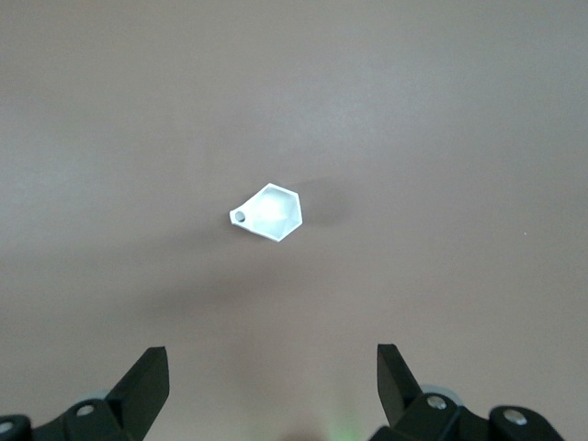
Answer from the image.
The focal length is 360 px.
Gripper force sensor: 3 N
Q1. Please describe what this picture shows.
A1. A small, pale, angular piece with a round mark near one corner lies on a plain greyish surface, with two black gripper fingers at the bottom of the view.

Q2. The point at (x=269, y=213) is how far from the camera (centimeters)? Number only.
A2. 63.0

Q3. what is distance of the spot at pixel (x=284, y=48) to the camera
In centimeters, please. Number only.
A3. 58.7

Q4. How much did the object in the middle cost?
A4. The photo can't tell me that.

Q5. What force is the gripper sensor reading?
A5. 3 N

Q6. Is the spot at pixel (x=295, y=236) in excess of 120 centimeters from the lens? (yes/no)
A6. no

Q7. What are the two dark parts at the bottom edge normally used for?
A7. Gripping and holding objects.

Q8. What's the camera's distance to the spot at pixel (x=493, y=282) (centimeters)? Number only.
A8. 65.2

